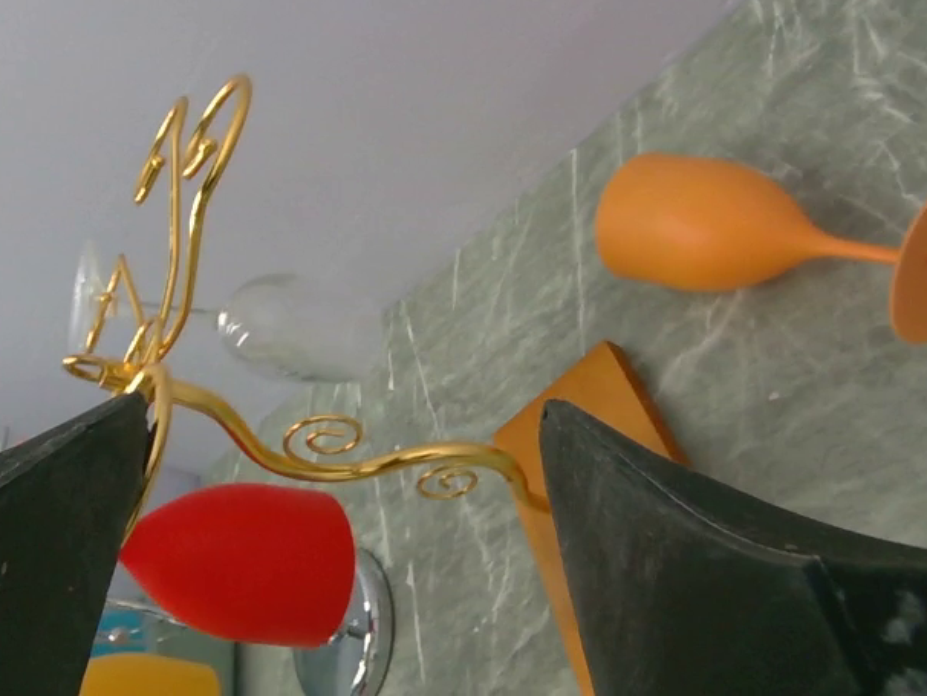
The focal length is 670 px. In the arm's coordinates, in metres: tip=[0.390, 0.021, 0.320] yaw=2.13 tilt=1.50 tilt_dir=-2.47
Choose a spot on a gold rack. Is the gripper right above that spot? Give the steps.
Gold rack: at (133, 374)
Spot straight below the gripper: (923, 578)
Offset right in the picture ~ -0.129 m
Offset up in the picture ~ 0.061 m
Picture right, in the arm's axes = (cos(yaw), sin(yaw)) = (cos(2.13), sin(2.13)) = (-0.531, 0.848)
Picture up, in the arm's axes = (-sin(yaw), cos(yaw)) = (-0.848, -0.531)
Move = offset right * picture right + offset up * picture up = -0.129 * (-0.531, 0.848) + 0.061 * (-0.848, -0.531) = (0.017, -0.142) m
Target = tip + move = (0.390, 0.021) + (0.017, -0.142) = (0.407, -0.121) m
Length of the move = sqrt(0.017**2 + (-0.142)**2) = 0.143 m
Lined up (within 0.02 m)? 0.143 >= 0.02, so no
